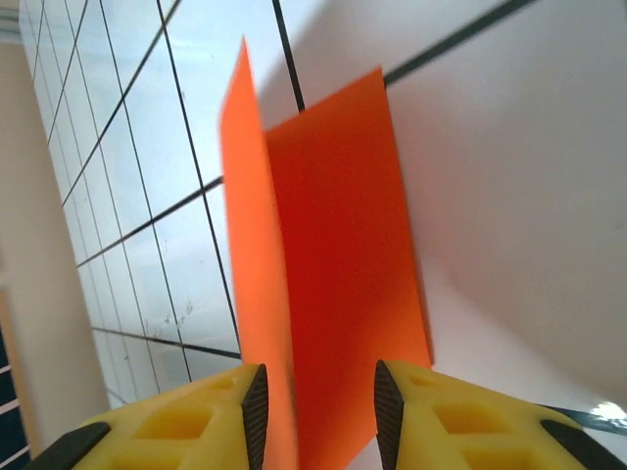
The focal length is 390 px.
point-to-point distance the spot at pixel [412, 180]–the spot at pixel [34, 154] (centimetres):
71.5
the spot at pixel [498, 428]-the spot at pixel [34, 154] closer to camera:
spot at pixel [498, 428]
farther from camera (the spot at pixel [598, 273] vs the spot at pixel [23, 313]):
spot at pixel [23, 313]
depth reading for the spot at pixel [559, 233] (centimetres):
9.0
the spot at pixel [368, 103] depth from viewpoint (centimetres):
12.4
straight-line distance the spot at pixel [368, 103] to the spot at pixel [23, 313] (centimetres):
67.7
